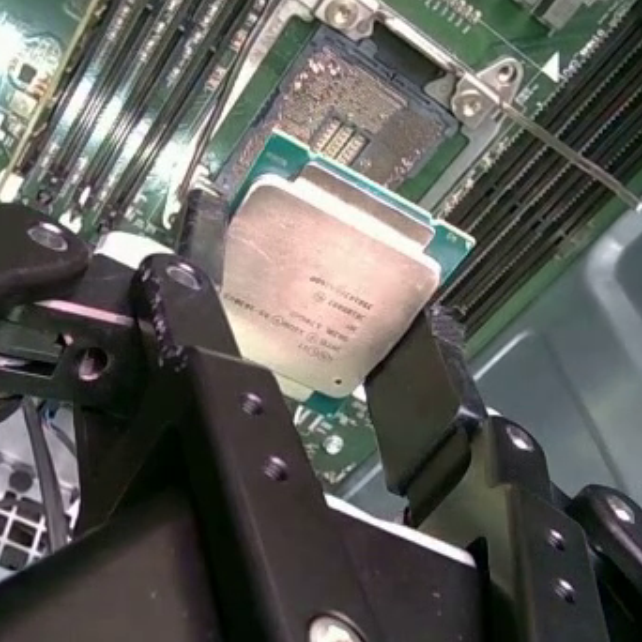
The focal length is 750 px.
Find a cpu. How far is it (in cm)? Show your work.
Position in the image: (335, 299)
Edge pixels: (227, 225), (407, 327)
Span in the image = sqrt((407 - 227)**2 + (327 - 225)**2) = 207 px
Actual span ~ 4.2 cm
Depth = focal length * actual span / span in the image = 750 * 4.2 / 207 = 15.2 cm
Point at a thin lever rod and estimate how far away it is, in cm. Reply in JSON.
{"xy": [569, 156], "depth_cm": 22.5}
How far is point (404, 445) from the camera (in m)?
0.138
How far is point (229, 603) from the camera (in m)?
0.067
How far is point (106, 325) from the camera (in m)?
0.105
